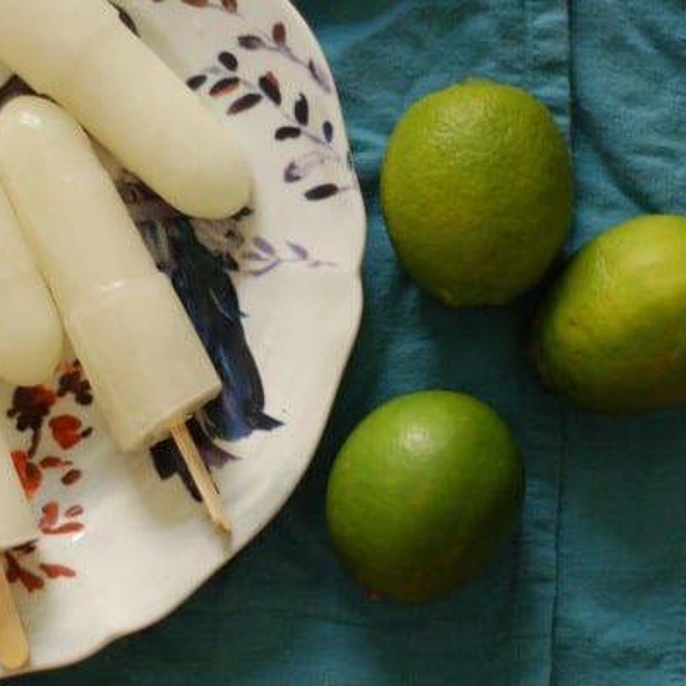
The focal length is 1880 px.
**Question:** Does the lime near (x=477, y=192) measure less than 3cm from side to side?
A) No
B) Yes
**Answer:** A)

